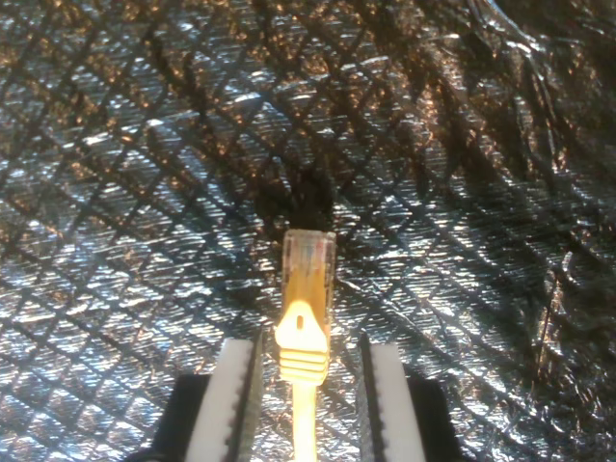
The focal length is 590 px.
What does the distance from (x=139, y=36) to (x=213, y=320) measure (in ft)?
0.225

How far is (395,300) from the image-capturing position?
0.150 meters

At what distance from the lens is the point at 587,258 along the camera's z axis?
0.152m

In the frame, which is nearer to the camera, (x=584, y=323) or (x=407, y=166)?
(x=407, y=166)

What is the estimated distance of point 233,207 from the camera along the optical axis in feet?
0.452

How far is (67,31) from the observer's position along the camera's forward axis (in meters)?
0.121

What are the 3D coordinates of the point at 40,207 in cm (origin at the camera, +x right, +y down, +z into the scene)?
(-6.0, -0.5, 13.3)

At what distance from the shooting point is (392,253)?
0.476 feet

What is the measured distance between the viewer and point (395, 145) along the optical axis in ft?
0.445

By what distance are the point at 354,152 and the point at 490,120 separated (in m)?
0.032

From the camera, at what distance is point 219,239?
14.0 centimetres

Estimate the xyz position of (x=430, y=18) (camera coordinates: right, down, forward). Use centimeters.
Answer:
(2.6, -4.6, 12.7)

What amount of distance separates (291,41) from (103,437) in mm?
111

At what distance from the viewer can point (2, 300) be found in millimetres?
140

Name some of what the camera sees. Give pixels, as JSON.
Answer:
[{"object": "clear plug", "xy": [308, 258]}, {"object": "cable", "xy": [306, 337]}]

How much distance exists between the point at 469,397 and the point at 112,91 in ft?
0.393
